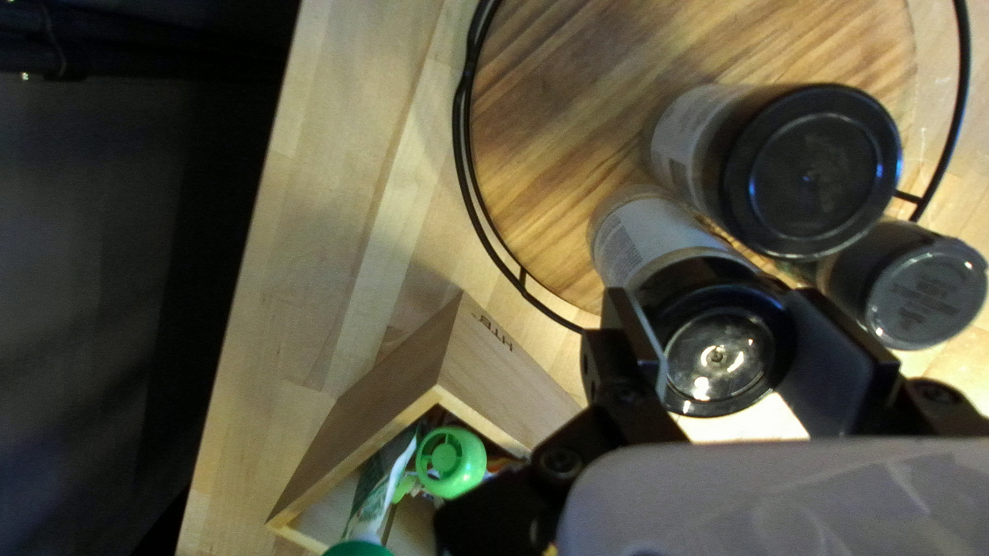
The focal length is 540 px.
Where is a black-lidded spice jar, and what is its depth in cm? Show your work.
Location: (778, 155)
Endpoints: (775, 85), (775, 257)
Span in pixels = 257 - 85 = 172 px
True span: about 5.3 cm
Depth = focal length * true span / span in pixels = 540 * 5.3 / 172 = 16.6 cm
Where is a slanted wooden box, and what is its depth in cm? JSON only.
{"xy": [461, 369], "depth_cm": 27.1}
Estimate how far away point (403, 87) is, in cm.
30.9
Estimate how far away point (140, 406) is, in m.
0.587
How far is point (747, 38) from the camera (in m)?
0.269
